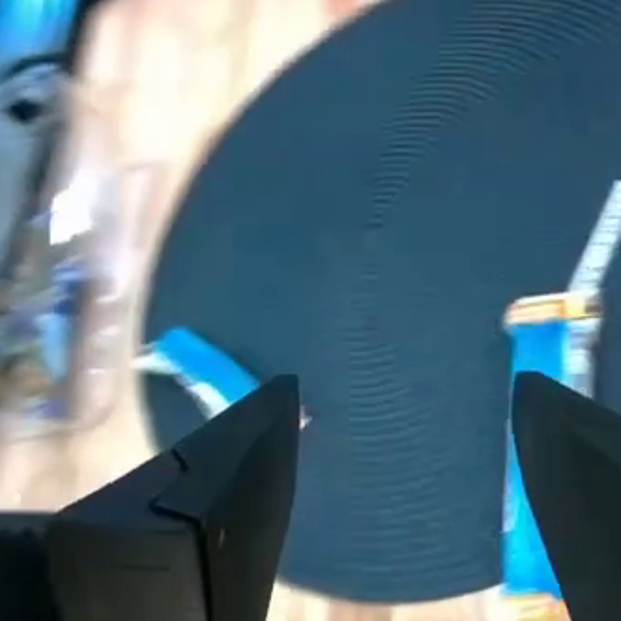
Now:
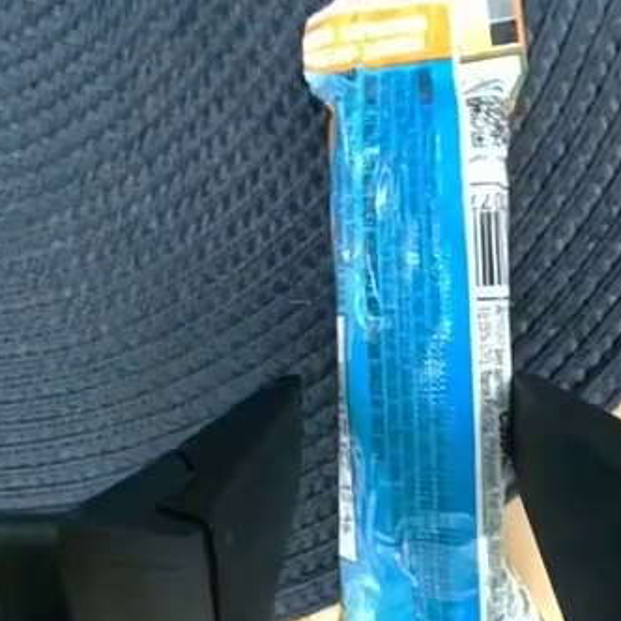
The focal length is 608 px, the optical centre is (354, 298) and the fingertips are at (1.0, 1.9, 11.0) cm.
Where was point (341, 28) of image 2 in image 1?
[522, 309]
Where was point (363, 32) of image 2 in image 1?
[530, 310]
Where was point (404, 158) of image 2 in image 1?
[545, 354]
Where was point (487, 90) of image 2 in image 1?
[580, 329]
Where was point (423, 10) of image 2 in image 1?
[556, 301]
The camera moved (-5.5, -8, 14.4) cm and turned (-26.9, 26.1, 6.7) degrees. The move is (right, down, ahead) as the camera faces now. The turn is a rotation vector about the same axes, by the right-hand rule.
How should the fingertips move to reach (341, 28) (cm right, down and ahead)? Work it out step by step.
In image 1: (522, 309)
Lens distortion: small
With the camera's turn undone = (522, 309) rotated by (26.9, -26.1, -6.7) degrees = (219, -4)
Parallax in x = 219 - 341 = -122 px
Pixels from centre = 219 - 354 = -135 px
Depth = (focal length * move right - pixels from centre * move ahead) / parallax = (608 * (-5.5) - (-135) * 14.4) / (-122) = (-3344 - (-1944)) / (-122) = -1400 / (-122) = 11.5 cm
Right of the camera = (x - centre x) * depth / focal length = (341 - 354) * 11.5 / 608 = -0.2 cm
Down from the camera = (y - centre y) * depth / focal length = (28 - 298) * 11.5 / 608 = -5.1 cm
Offset = (right, down, depth) - fingertips = (-0.2, -5.1, 11.5) - (1.0, 1.9, 11.0) = (-1.2, -7.0, 0.5) cm
If I closed now, would that point be between the fingertips? no
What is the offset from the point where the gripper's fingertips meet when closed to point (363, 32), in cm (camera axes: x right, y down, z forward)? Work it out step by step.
In image 1: (530, 310)
Lens distortion: small
With the camera's turn undone = (530, 310) rotated by (26.9, -26.1, -6.7) degrees = (228, -3)
Parallax in x = 228 - 363 = -135 px
Pixels from centre = 228 - 354 = -126 px
Depth = (focal length * move right - pixels from centre * move ahead) / parallax = (608 * (-5.5) - (-126) * 14.4) / (-135) = (-3344 - (-1814.4)) / (-135) = -1529.6 / (-135) = 11.3 cm
Right of the camera = (x - centre x) * depth / focal length = (363 - 354) * 11.3 / 608 = 0.2 cm
Down from the camera = (y - centre y) * depth / focal length = (32 - 298) * 11.3 / 608 = -4.9 cm
Offset = (right, down, depth) - fingertips = (0.2, -4.9, 11.3) - (1.0, 1.9, 11.0) = (-0.8, -6.8, 0.3) cm
If I closed now, would that point be between the fingertips? no
